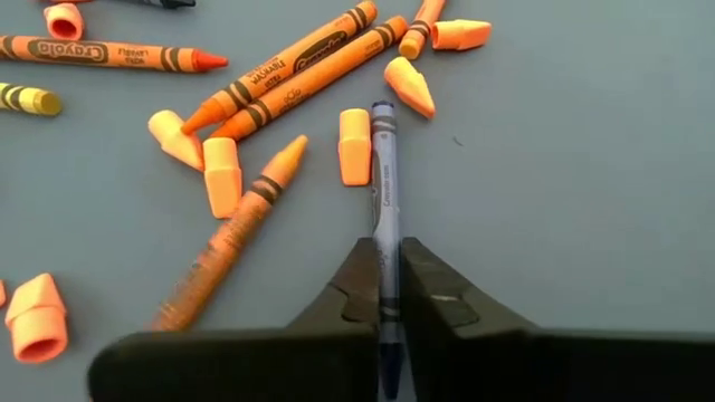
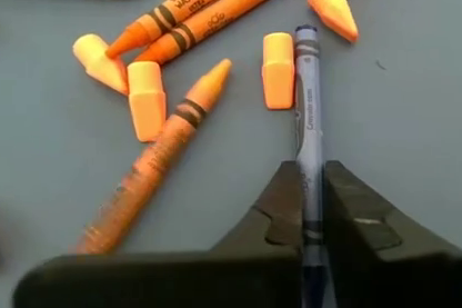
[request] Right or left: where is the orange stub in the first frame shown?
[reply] left
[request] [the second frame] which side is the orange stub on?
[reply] left
